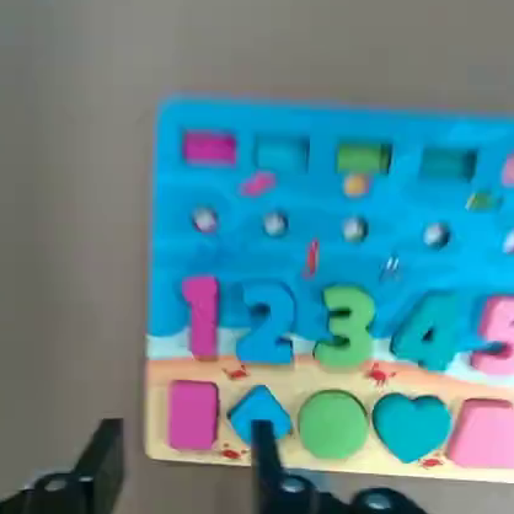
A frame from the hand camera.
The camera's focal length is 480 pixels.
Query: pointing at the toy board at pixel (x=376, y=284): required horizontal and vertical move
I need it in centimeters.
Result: Right 8.5 cm, then up 4.3 cm.
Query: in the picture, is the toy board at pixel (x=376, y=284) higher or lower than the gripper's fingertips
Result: Higher.
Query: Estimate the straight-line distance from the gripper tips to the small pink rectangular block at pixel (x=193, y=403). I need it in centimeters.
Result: Approximately 8.1 cm.
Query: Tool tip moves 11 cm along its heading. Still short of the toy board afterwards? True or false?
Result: False.
